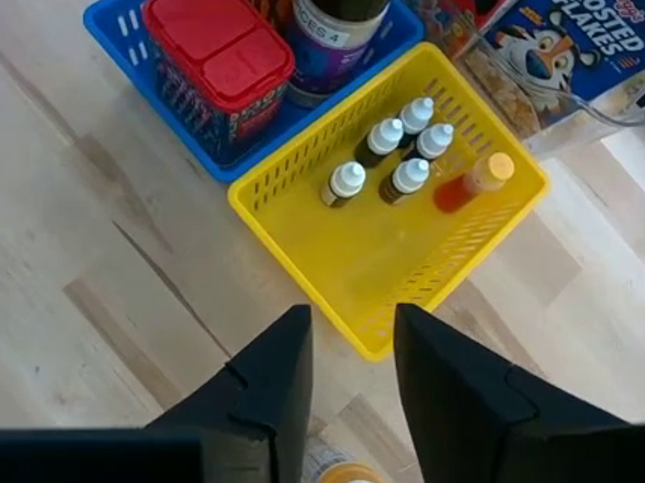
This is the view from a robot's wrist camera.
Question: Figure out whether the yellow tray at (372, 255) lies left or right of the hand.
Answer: It's right for the yellow tray at (372, 255).

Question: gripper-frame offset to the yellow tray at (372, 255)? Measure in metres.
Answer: Move 0.02 metres right, 0.06 metres down and 0.19 metres forward.

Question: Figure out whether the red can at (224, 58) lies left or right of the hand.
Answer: It's left for the red can at (224, 58).

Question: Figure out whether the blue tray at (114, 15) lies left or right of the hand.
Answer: It's left for the blue tray at (114, 15).

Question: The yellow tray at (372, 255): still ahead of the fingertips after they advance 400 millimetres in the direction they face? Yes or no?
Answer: No.

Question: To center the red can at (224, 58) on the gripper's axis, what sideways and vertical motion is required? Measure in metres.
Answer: Aligning the claw with the red can at (224, 58) in the gripper frame takes 0.05 metres left and 0.06 metres up.

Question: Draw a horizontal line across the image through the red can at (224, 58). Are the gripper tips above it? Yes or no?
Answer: No.

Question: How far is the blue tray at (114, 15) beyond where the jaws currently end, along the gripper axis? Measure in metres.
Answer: Roughly 0.18 metres ahead of the tips.

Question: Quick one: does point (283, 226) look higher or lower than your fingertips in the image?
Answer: Point (283, 226) is higher in the image.

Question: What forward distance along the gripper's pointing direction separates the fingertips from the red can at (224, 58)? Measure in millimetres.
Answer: Approx. 143 millimetres.

